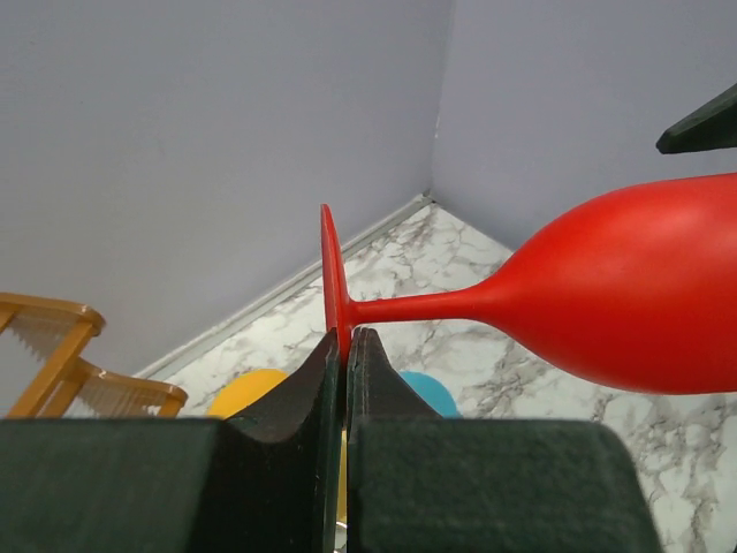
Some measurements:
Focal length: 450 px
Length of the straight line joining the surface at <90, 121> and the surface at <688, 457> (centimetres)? The estimated distance from the surface at <688, 457> to the surface at <90, 121> is 86.4 centimetres.
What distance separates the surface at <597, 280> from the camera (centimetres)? In camera coordinates, the surface at <597, 280> has a depth of 14.1 centimetres.
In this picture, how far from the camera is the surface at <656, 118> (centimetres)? Measured from the camera, the surface at <656, 118> is 63.3 centimetres away.
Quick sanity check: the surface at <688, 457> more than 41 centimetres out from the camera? yes
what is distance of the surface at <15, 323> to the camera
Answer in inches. The z-distance from the camera to the surface at <15, 323> is 16.5 inches.
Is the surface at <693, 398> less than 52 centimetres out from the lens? no
